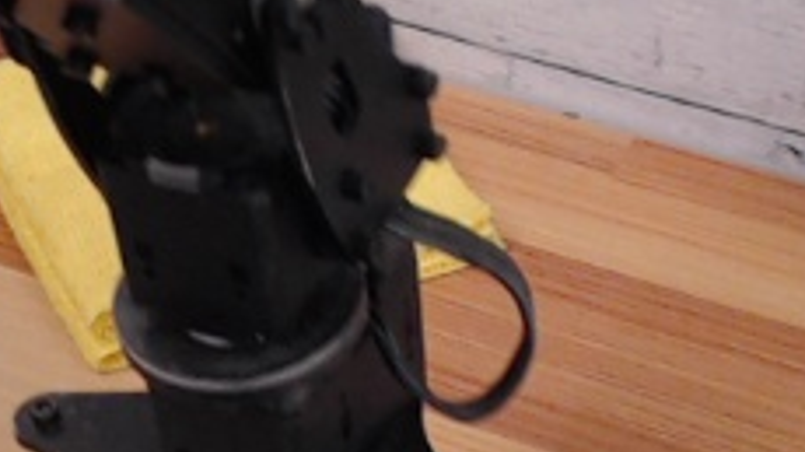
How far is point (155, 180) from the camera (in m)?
0.305
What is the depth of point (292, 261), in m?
0.312
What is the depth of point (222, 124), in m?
0.307
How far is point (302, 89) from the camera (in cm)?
28.1
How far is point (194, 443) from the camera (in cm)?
34.4
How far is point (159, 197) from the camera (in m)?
0.307
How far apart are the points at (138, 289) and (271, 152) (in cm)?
3.5
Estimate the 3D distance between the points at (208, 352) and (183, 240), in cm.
2.0
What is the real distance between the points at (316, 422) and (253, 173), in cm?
5.4
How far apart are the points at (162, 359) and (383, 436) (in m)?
0.056
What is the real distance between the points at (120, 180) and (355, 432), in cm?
6.8
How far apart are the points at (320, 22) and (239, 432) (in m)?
0.078
